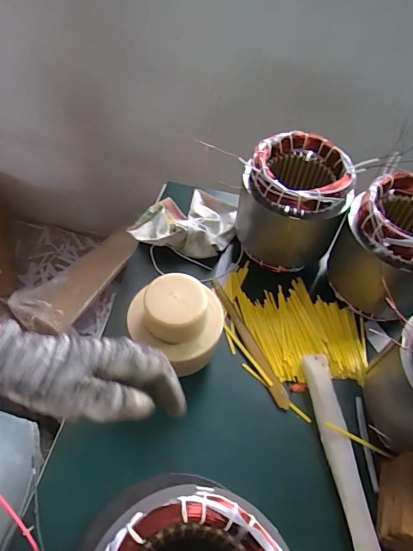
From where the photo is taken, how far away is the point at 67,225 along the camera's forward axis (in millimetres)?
1575

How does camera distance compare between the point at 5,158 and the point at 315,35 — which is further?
the point at 5,158

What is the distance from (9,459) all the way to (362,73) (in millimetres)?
1393

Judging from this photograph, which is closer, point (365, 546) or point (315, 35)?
point (365, 546)

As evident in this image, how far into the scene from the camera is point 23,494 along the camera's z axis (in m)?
0.503

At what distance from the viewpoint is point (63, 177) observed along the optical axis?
150.2 centimetres

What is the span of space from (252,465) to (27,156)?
1.376m

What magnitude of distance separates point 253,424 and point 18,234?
1.338 metres

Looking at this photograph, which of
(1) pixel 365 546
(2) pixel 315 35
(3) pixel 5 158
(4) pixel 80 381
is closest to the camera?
(4) pixel 80 381

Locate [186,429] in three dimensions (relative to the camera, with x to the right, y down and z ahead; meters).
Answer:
(-0.026, 0.200, 0.510)

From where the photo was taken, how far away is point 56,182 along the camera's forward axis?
4.950ft

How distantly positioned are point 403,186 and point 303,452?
375mm

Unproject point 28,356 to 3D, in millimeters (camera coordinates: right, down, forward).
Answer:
(-123, 56, 270)

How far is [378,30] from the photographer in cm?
106.5

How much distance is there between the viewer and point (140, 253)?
647 millimetres

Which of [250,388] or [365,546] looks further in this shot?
[250,388]

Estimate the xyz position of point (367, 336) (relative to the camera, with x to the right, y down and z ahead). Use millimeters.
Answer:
(236, 90, 575)

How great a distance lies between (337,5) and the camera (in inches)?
39.90

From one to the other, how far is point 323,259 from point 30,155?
4.107 ft

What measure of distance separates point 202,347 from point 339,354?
0.680 ft

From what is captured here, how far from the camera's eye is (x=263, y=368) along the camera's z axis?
52.3cm

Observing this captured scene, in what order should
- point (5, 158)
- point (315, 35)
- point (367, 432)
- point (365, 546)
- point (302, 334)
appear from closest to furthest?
point (365, 546)
point (367, 432)
point (302, 334)
point (315, 35)
point (5, 158)

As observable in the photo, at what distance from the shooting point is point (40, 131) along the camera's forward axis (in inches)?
55.15
